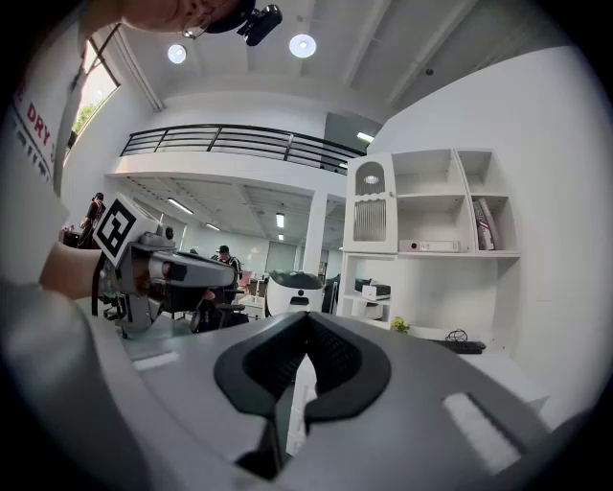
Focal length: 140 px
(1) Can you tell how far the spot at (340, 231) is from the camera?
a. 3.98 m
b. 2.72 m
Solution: a.
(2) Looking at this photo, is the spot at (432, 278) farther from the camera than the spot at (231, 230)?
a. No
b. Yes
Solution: a.
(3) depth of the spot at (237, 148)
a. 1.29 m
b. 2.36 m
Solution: b.
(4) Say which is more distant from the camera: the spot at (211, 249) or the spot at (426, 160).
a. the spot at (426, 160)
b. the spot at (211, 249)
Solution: b.
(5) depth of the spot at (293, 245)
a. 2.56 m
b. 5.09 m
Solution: b.
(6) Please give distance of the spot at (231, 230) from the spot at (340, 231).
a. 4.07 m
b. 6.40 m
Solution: a.
